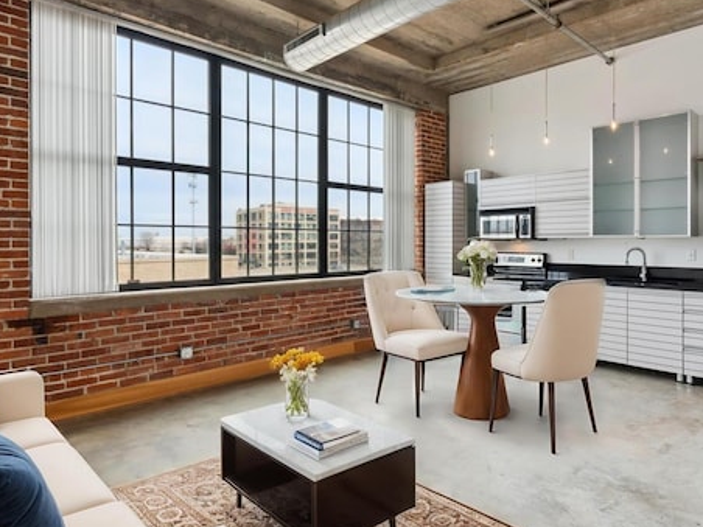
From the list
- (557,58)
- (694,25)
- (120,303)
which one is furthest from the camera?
(557,58)

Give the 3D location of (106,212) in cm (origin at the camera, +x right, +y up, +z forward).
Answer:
(-184, 39, 382)

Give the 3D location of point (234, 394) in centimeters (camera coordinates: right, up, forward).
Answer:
(-97, -107, 422)

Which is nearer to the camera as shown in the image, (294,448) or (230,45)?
(294,448)

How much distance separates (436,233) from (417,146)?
115 cm

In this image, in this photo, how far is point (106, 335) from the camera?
12.6ft

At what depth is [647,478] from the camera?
269 cm

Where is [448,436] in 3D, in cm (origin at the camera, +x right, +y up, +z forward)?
(63, -111, 330)

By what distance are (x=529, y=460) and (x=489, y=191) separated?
372 centimetres

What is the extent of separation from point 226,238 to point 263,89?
155cm

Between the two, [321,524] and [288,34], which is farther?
[288,34]

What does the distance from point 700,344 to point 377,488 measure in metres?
3.63

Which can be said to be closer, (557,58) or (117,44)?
(117,44)

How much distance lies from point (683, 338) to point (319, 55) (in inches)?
157

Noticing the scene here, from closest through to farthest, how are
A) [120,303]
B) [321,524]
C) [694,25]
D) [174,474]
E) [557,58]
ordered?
[321,524]
[174,474]
[120,303]
[694,25]
[557,58]

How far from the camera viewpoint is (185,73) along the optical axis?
14.4 ft

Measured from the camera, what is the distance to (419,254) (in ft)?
21.3

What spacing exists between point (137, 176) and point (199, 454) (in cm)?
229

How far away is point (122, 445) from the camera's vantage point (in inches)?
126

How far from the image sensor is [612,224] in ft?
16.4

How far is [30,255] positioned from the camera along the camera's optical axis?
11.5 feet

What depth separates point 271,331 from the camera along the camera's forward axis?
491 cm

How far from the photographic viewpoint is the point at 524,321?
17.3 feet
